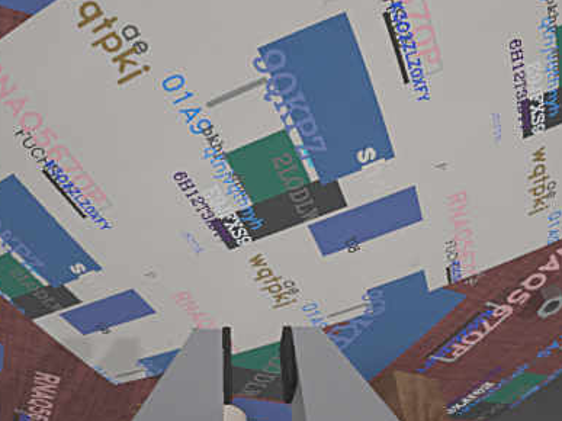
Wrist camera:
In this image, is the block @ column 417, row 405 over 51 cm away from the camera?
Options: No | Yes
No

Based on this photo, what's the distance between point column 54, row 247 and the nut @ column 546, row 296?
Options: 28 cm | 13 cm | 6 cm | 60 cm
28 cm

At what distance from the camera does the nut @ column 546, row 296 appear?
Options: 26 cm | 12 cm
26 cm

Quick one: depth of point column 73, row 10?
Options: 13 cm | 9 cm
13 cm

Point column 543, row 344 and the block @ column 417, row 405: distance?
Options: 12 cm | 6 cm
12 cm

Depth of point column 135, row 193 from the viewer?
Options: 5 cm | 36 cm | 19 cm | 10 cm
19 cm

